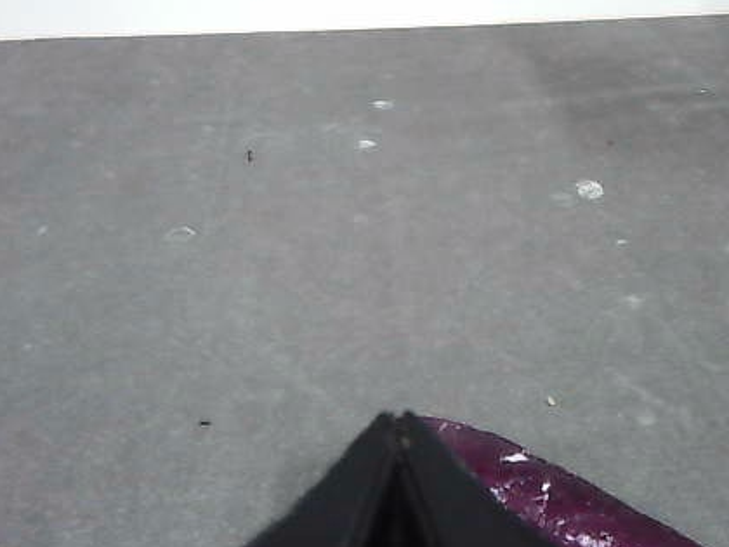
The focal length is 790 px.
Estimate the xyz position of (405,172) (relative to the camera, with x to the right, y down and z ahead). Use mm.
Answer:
(25, -61, 478)

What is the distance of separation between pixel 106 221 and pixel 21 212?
0.052m

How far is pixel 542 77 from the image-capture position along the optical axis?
61.0cm

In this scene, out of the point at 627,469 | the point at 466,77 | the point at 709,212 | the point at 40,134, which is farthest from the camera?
the point at 466,77

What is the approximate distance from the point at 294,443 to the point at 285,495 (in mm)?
25

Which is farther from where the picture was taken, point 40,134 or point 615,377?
point 40,134

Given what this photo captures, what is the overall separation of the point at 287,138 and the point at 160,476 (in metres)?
0.294

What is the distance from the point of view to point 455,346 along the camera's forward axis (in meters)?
0.336

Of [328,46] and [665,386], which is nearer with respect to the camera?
[665,386]

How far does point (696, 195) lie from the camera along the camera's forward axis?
44.1 cm

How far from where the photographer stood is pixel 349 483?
10.2 centimetres

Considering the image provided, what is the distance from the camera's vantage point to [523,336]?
34.0 cm

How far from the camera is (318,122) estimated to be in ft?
1.801

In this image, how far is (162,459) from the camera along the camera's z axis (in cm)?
29.0

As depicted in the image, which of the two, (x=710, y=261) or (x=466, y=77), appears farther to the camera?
(x=466, y=77)

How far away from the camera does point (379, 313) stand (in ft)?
1.178

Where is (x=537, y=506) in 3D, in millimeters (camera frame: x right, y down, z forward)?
(47, 63, 212)

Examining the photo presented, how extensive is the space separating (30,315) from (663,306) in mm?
289

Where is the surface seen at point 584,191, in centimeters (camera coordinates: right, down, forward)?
(12.7, -4.7, 45.0)

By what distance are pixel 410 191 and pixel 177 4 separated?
377 mm

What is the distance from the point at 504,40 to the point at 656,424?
1.561 feet

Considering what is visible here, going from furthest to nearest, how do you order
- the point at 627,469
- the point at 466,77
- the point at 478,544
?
the point at 466,77
the point at 627,469
the point at 478,544

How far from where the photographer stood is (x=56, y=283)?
38.8 cm
